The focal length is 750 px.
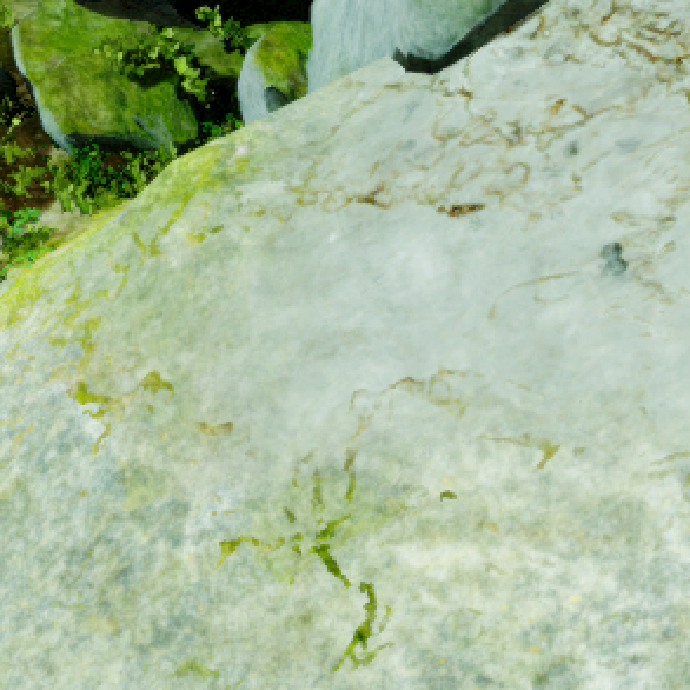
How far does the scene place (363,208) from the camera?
6.66m

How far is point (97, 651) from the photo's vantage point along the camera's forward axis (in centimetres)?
649

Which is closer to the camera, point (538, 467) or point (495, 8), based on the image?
point (538, 467)

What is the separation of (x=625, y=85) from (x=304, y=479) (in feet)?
13.5

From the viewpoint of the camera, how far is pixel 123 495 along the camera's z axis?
23.0 feet

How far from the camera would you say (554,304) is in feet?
18.3

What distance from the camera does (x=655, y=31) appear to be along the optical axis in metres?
5.84

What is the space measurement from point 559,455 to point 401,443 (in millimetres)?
1222

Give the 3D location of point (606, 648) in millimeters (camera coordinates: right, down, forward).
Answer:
(1846, 2134, 5034)

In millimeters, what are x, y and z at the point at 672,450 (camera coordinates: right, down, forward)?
(2345, 758, 5037)

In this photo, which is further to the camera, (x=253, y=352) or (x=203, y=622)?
(x=253, y=352)

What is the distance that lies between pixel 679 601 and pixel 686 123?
11.9ft

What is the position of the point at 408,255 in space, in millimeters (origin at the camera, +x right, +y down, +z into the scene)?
(580, -758, 6375)

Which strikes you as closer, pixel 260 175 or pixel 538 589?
pixel 538 589

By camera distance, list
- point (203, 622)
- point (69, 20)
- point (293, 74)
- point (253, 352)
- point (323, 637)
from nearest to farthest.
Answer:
1. point (323, 637)
2. point (203, 622)
3. point (253, 352)
4. point (293, 74)
5. point (69, 20)

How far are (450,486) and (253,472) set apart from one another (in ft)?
5.47

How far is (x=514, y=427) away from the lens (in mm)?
5502

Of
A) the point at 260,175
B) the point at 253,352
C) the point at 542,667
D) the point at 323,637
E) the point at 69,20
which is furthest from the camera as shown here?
the point at 69,20

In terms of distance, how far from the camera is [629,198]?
18.3ft

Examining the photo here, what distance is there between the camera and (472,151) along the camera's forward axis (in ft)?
20.8

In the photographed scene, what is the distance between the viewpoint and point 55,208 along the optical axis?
1193 cm

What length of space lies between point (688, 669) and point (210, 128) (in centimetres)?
1078

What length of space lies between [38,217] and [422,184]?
729 cm
